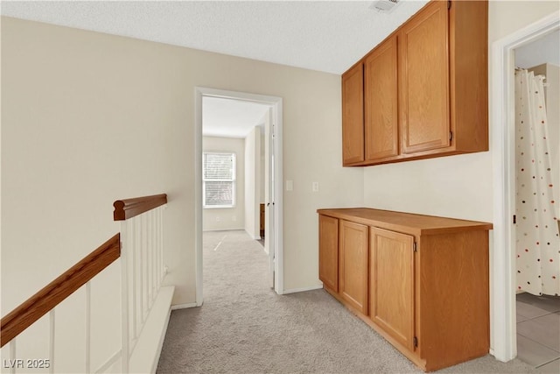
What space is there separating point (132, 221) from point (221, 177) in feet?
16.9

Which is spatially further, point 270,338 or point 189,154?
point 189,154

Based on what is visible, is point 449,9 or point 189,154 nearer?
point 449,9

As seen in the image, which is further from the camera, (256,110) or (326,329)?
(256,110)

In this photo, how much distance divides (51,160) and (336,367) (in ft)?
8.99

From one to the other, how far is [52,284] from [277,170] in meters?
1.99

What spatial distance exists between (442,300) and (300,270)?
4.80 feet

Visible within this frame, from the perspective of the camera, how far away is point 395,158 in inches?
83.6

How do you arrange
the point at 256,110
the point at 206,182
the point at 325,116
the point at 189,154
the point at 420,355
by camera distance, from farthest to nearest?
1. the point at 206,182
2. the point at 256,110
3. the point at 325,116
4. the point at 189,154
5. the point at 420,355

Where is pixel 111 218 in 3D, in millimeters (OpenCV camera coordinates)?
(-1507, 282, 2111)

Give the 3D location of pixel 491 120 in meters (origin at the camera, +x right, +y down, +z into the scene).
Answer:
(1.48, -0.46, 1.65)

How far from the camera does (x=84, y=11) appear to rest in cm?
186

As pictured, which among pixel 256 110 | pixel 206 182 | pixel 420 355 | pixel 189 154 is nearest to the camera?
pixel 420 355

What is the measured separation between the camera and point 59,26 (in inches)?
79.7

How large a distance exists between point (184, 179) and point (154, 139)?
1.49ft

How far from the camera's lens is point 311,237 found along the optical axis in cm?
278

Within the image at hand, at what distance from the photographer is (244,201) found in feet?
21.8

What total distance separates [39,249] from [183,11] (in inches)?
88.9

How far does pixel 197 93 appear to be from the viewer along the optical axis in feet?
7.74

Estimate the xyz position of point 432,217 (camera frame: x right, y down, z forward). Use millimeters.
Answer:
(1272, 255, 1966)

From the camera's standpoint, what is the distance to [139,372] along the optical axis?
1.29 m

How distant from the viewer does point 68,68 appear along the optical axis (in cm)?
204

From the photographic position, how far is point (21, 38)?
76.5 inches
